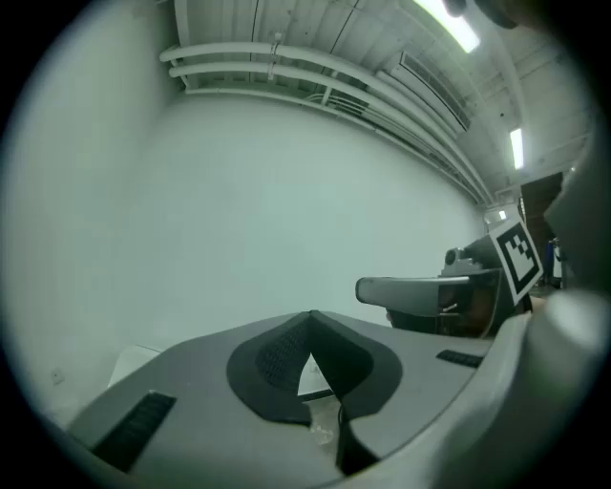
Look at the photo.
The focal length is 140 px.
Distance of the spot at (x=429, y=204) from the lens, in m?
1.396 meters
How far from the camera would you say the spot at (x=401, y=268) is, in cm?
108.8 centimeters
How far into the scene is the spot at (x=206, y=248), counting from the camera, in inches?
27.6 inches
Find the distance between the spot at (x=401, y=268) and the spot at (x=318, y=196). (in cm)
91.4 centimeters
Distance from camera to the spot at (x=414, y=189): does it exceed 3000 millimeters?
no
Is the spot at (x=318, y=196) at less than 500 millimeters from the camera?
no
